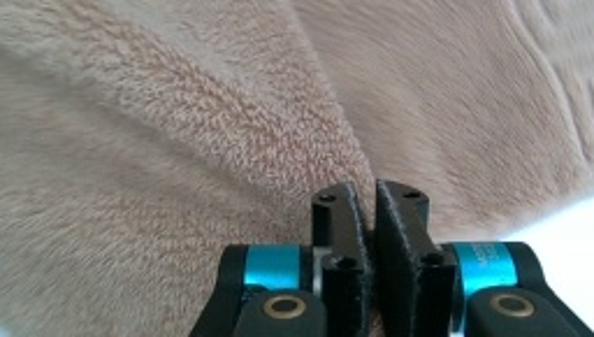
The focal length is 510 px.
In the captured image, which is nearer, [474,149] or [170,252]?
[170,252]

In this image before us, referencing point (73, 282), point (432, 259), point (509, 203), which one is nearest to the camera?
point (432, 259)

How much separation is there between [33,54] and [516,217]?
15.6 cm

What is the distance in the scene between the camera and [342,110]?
6.25 inches

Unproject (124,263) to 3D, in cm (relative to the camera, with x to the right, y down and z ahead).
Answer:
(-4.8, 2.6, 13.9)

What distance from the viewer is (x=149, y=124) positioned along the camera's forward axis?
0.144m

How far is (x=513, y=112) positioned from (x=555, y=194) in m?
0.032

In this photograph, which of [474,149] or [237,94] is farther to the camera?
[474,149]

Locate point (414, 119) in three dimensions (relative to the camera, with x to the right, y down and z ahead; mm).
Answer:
(41, -17, 175)

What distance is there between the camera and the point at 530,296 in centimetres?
7.1

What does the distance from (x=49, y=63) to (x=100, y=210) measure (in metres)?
0.043

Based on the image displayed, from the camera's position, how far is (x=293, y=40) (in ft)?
0.556

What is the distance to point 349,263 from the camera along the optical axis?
0.083 meters

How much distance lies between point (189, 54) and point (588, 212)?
0.143 metres

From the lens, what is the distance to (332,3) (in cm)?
18.9

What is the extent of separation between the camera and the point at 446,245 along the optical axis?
8.8 cm

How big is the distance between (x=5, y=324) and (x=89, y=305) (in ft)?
0.092

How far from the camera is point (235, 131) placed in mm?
143

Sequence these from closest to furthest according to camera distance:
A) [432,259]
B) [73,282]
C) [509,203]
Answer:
[432,259] < [73,282] < [509,203]

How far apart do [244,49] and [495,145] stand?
0.091 metres

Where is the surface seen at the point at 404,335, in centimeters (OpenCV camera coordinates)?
(1.8, 2.8, 8.3)

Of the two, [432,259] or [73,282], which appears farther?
[73,282]

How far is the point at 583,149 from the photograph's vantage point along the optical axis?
17.7 centimetres
